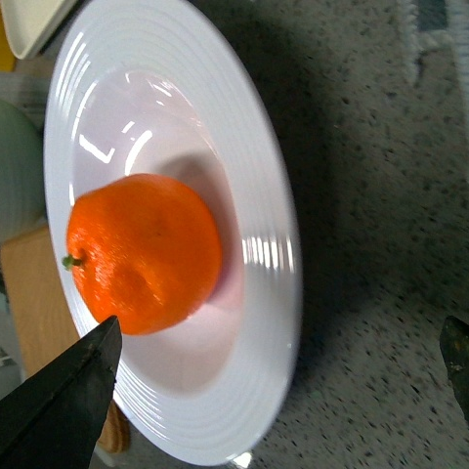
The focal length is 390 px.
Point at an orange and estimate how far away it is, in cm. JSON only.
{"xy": [144, 261], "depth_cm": 14.8}
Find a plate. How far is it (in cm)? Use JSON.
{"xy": [152, 95], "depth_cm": 17.9}
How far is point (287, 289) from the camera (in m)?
0.12
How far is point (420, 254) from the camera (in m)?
0.12
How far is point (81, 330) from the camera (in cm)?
25.6
